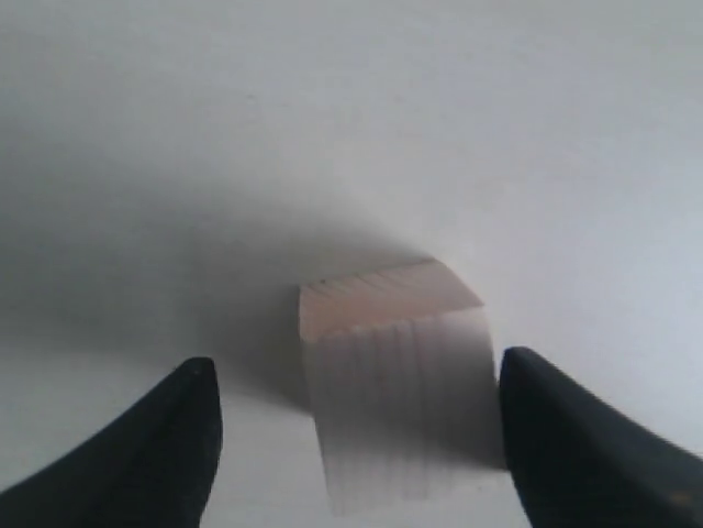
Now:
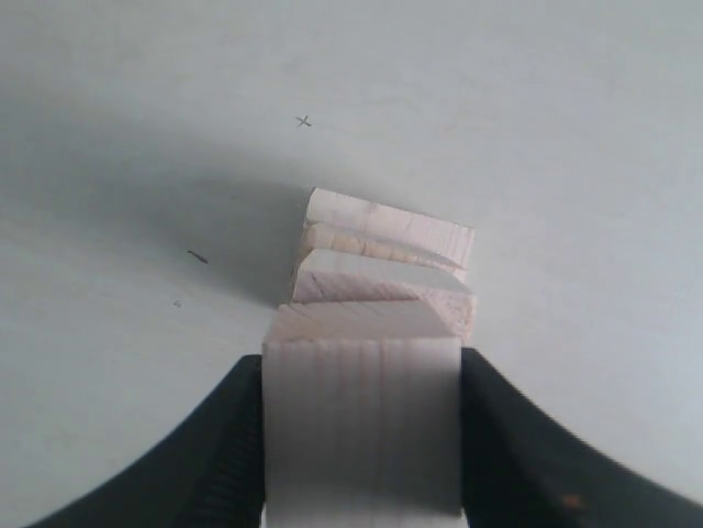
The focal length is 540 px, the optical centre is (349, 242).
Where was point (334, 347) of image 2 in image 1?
moved
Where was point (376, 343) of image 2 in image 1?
moved
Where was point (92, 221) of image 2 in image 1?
out of view
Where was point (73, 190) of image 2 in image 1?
out of view
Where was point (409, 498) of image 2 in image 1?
on the gripper
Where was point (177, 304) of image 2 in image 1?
out of view
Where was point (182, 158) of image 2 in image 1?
out of view
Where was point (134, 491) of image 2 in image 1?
on the gripper
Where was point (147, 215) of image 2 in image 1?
out of view
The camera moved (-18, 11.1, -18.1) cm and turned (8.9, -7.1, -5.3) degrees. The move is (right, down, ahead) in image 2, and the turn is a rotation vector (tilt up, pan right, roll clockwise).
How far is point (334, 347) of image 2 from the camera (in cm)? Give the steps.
Match in image 1: it moved, so can't triangulate
Estimated depth ≈ 10.4 cm
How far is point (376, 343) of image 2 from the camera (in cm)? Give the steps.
Match in image 1: it moved, so can't triangulate
Estimated depth ≈ 10.5 cm
